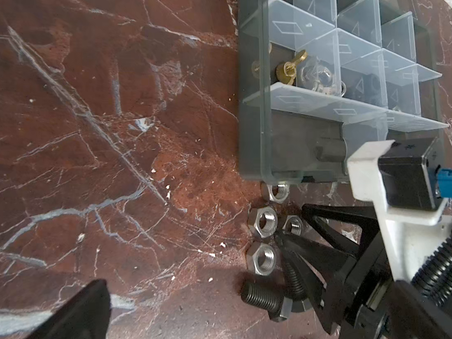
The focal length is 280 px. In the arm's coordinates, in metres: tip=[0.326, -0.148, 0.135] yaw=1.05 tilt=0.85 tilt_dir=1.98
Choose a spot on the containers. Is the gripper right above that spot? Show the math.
Containers: pixel (356, 18)
Going straight down, the gripper lands at: (147, 245)
Offset right in the image ≈ 0.207 m
Offset up in the image ≈ 0.219 m
Image right, in the arm's axes = (cos(yaw), sin(yaw)) = (cos(1.05), sin(1.05)) = (0.498, 0.867)
Image up, in the arm's axes = (-sin(yaw), cos(yaw)) = (-0.867, 0.498)
Move = offset right × image right + offset up × image up = 0.207 × (0.498, 0.867) + 0.219 × (-0.867, 0.498) = (-0.087, 0.289) m
Goal = tip + move = (0.326, -0.148) + (-0.087, 0.289) = (0.239, 0.141) m
Length of the move = √((-0.087)² + 0.289²) = 0.302 m
Lined up (within 0.02 m)? 0.302 ≥ 0.02, so no
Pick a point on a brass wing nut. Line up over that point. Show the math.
Brass wing nut: pixel (289, 67)
Going straight down, the gripper lands at: (147, 245)
Offset right in the image ≈ 0.122 m
Offset up in the image ≈ 0.149 m
Image right, in the arm's axes = (cos(yaw), sin(yaw)) = (cos(1.05), sin(1.05)) = (0.498, 0.867)
Image up, in the arm's axes = (-sin(yaw), cos(yaw)) = (-0.867, 0.498)
Move = offset right × image right + offset up × image up = 0.122 × (0.498, 0.867) + 0.149 × (-0.867, 0.498) = (-0.068, 0.180) m
Goal = tip + move = (0.326, -0.148) + (-0.068, 0.180) = (0.258, 0.032) m
Length of the move = √((-0.068)² + 0.180²) = 0.192 m
Already lined up (within 0.02 m)? 0.192 ≥ 0.02, so no
